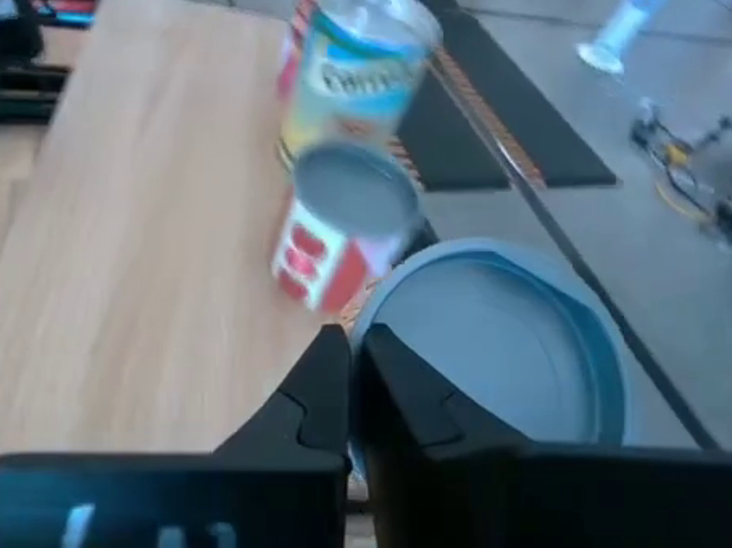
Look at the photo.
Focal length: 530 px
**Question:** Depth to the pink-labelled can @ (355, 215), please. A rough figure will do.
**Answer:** approx. 22 cm

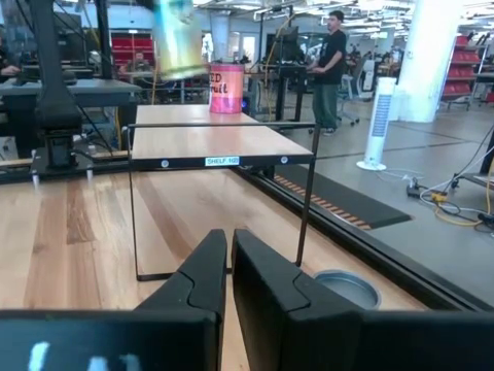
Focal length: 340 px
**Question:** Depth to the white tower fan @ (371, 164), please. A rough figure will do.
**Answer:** approx. 322 cm

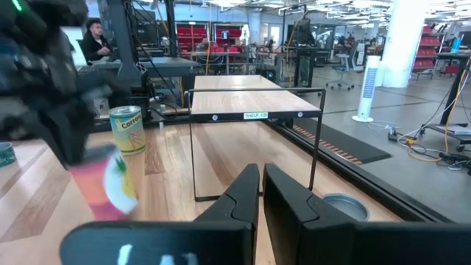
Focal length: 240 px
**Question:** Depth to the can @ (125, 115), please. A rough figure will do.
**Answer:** approx. 51 cm

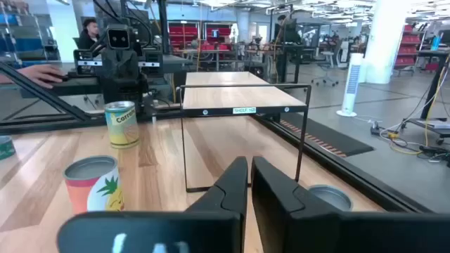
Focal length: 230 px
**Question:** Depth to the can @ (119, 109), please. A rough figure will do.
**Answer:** approx. 50 cm

